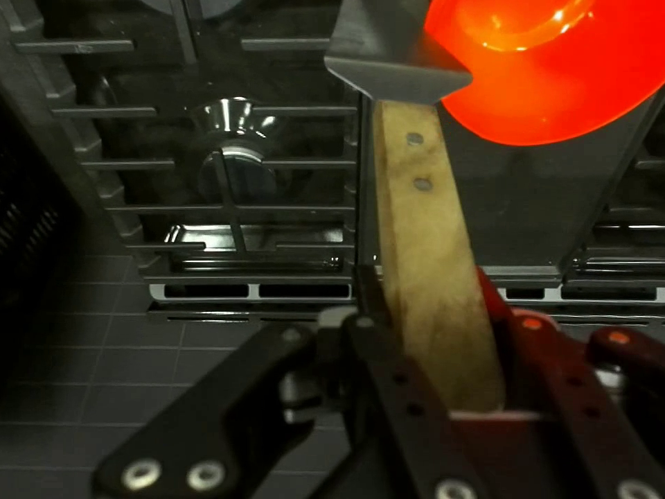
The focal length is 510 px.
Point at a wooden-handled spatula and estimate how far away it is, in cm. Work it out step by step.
Position in the image: (426, 215)
Opposite edges: (381, 269), (470, 247)
Size in the image = √((470 - 381)² + (269 - 247)²) = 92 px
Physical size ≈ 2.9 cm
Distance = focal length × physical size / size in the image = 510 × 2.9 / 92 = 16.1 cm
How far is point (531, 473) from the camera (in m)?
0.083
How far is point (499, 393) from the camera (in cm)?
12.9
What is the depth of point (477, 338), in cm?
13.8
